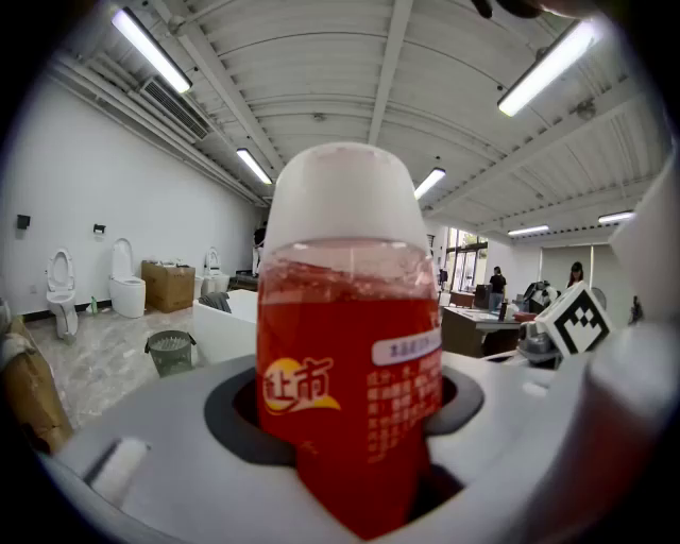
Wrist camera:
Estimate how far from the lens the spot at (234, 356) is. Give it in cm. The spot at (234, 356) sits about 96.6 centimetres away.
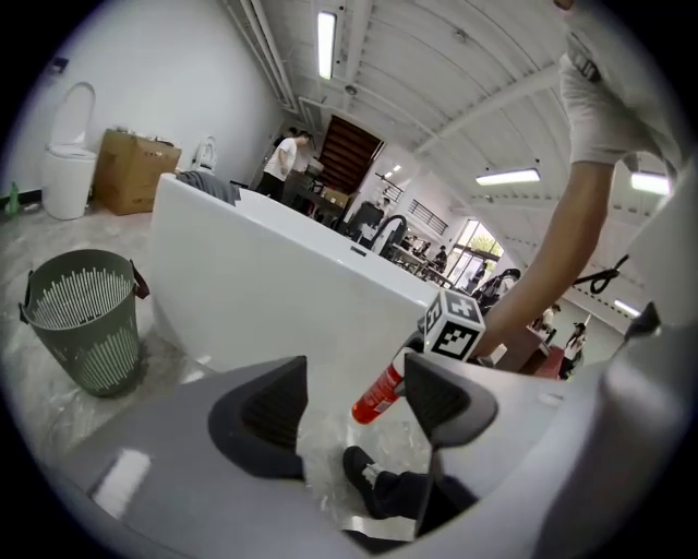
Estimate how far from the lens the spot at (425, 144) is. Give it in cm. The spot at (425, 144) sits about 246.2 centimetres away.
